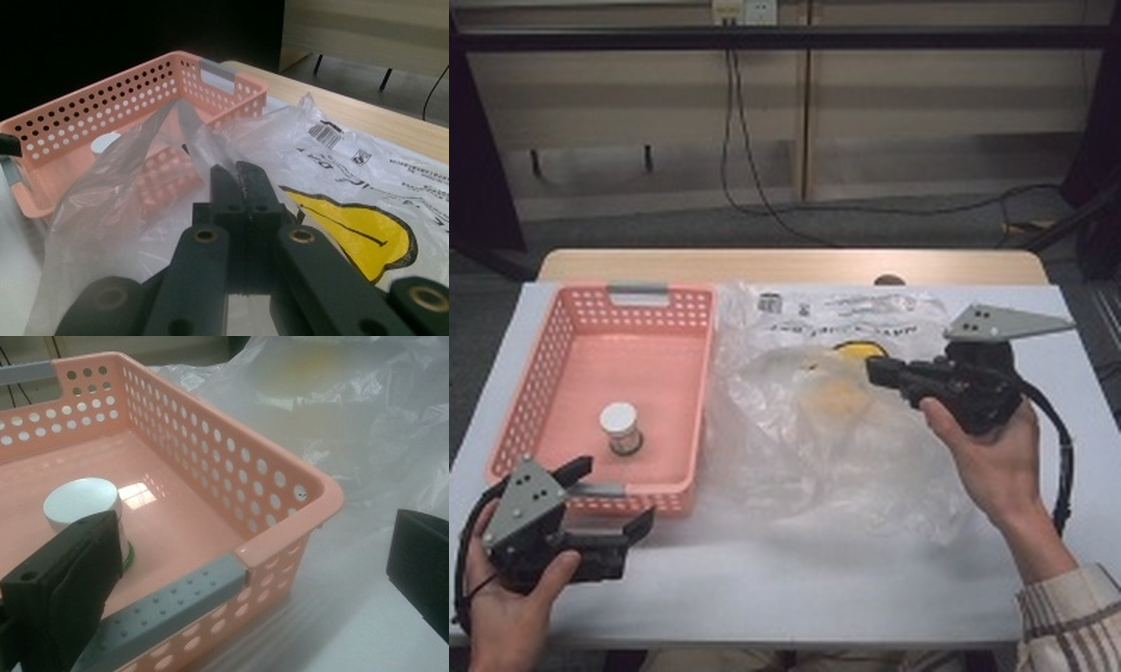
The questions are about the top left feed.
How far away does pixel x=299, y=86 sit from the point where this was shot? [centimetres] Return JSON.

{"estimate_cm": 56.0}

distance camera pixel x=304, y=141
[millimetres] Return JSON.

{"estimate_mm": 380}

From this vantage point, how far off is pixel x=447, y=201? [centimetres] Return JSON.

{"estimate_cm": 28.8}

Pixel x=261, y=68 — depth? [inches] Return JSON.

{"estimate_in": 55.6}

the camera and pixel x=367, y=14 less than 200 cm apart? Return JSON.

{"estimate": true}

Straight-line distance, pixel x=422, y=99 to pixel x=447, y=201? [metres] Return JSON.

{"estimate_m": 1.609}

